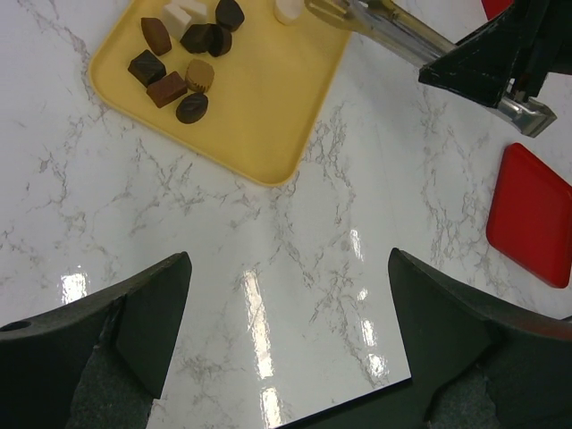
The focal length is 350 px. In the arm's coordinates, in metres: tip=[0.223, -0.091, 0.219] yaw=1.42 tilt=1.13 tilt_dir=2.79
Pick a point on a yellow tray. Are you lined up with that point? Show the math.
Yellow tray: at (273, 79)
Spot straight below the gripper: (205, 276)
Gap right in the picture ≈ 0.064 m
Gap up in the picture ≈ 0.222 m
Picture right, in the arm's axes = (cos(yaw), sin(yaw)) = (cos(1.42), sin(1.42)) = (0.150, 0.989)
Picture up, in the arm's axes = (-sin(yaw), cos(yaw)) = (-0.989, 0.150)
Move = gap right · picture right + gap up · picture up = 0.064 · (0.150, 0.989) + 0.222 · (-0.989, 0.150) = (-0.210, 0.097) m
Goal = tip + move = (0.223, -0.091) + (-0.210, 0.097) = (0.013, 0.006) m
Length of the move = √((-0.210)² + 0.097²) = 0.231 m
Lined up (within 0.02 m)? 0.231 ≥ 0.02, so no
